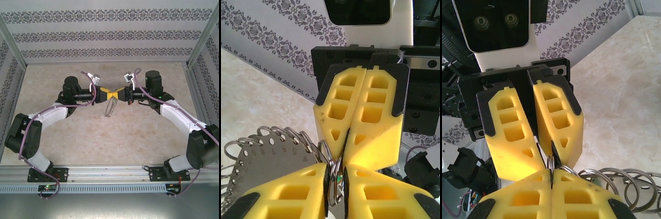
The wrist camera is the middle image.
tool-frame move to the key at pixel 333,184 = left 0.2 centimetres, then down 0.3 centimetres, then back 0.4 centimetres
